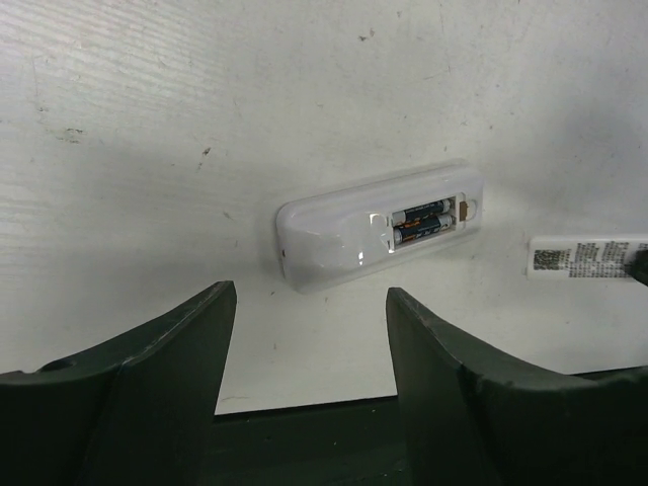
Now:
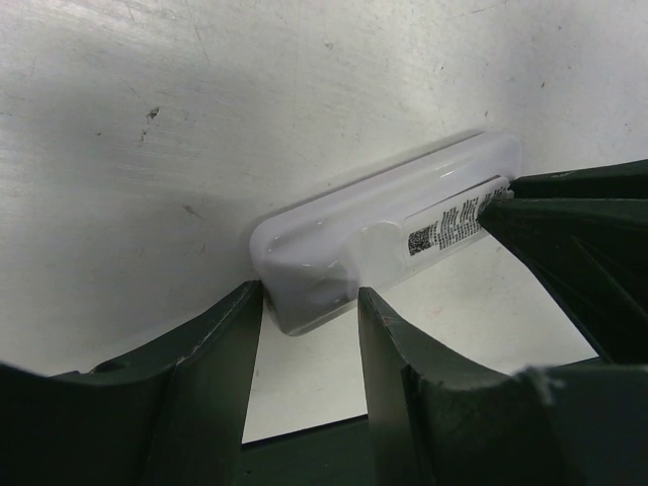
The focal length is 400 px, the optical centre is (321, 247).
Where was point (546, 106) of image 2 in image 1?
[497, 136]
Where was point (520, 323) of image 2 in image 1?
[507, 321]
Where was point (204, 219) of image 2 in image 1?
[238, 222]
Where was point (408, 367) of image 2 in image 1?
on the gripper
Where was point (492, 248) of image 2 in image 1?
[468, 254]
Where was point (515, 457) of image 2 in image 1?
on the gripper
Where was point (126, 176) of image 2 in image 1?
[188, 192]
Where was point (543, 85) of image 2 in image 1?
[491, 121]
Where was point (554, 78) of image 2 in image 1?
[500, 115]
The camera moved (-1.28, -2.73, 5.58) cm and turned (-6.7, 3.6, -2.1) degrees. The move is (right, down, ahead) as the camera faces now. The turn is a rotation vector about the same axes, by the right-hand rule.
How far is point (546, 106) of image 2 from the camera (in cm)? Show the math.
In image 1: (497, 136)
Lens distortion: small
With the camera's turn undone = (497, 136) rotated by (6.7, -3.6, 2.1) degrees = (479, 94)
Shift in x = 479 − 546 = -67 px
Pixels from centre = 479 − 321 = 158 px
Depth = (focal length × move right − pixels from centre × move ahead) ÷ shift = (400 × (-1.28) − 158 × 5.58) ÷ (-67) = (-512 − 881.64) ÷ (-67) = -1393.64 ÷ (-67) = 20.8 cm
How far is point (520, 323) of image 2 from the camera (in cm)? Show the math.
In image 1: (507, 321)
Lens distortion: small
With the camera's turn undone = (507, 321) rotated by (6.7, -3.6, 2.1) degrees = (473, 278)
Shift in x = 473 − 520 = -47 px
Pixels from centre = 473 − 321 = 152 px
Depth = (focal length × move right − pixels from centre × move ahead) ÷ shift = (400 × (-1.28) − 152 × 5.58) ÷ (-47) = (-512 − 848.16) ÷ (-47) = -1360.16 ÷ (-47) = 28.9 cm
